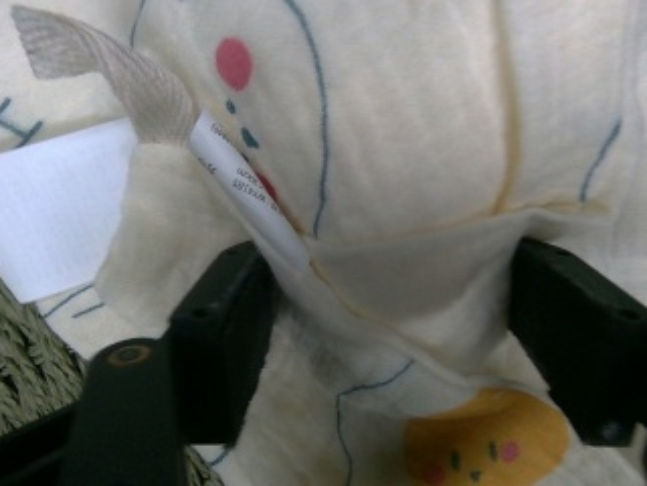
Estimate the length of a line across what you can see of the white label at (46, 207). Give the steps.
Actual size: about 3.7 cm
Edges: (29, 147), (70, 289)
Apparent size = sqrt((70 - 29)^2 + (289 - 147)^2) = 148 px
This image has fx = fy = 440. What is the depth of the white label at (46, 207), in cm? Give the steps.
Depth = focal length * actual size / apparent size = 440 * 3.7 / 148 = 11.0 cm
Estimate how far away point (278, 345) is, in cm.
9.7
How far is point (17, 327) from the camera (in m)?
0.12
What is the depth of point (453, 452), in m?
0.10
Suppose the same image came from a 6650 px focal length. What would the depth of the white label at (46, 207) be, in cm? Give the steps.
Depth = focal length * actual size / apparent size = 6650 * 3.7 / 148 = 166.2 cm
